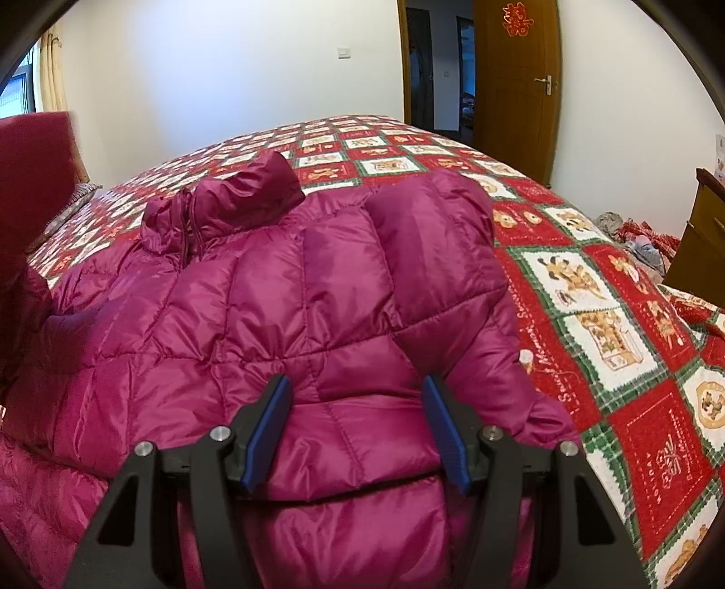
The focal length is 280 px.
The magenta jacket at pixel 281,290 is how far from the bed at pixel 589,272? Round it. -> Looks like 23 centimetres.
Which has the larger distance to the camera, the magenta jacket at pixel 281,290 or the point at 496,165? -> The point at 496,165 sits farther back.
Estimate the camera's range to the bed at pixel 589,272. Round it. -> Its depth is about 16 centimetres.
